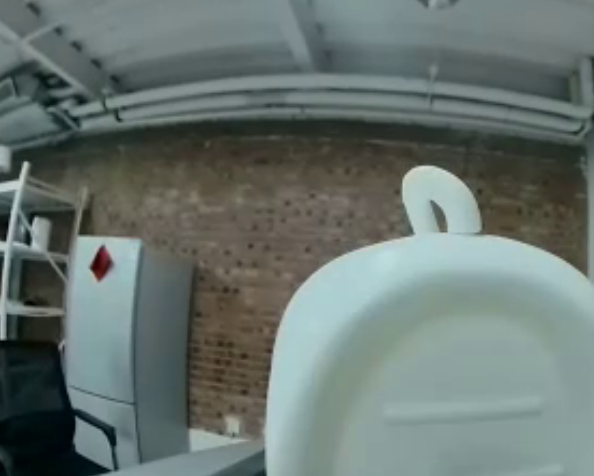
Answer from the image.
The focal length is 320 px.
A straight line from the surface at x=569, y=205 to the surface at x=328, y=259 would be 1.6 m long.
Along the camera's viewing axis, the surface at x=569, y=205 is 1.6 m out.
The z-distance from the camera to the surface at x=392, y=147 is 2.0 m.
